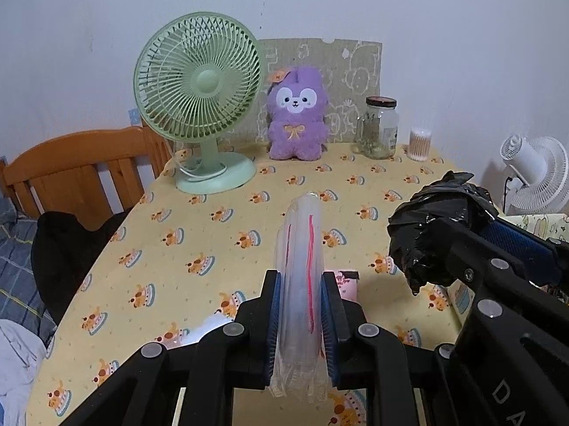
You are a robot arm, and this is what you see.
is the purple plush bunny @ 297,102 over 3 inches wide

Yes.

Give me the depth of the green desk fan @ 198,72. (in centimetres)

About 34 centimetres.

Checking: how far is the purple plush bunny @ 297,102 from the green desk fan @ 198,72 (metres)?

About 0.27 metres.

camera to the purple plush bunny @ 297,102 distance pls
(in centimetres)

About 56 centimetres.

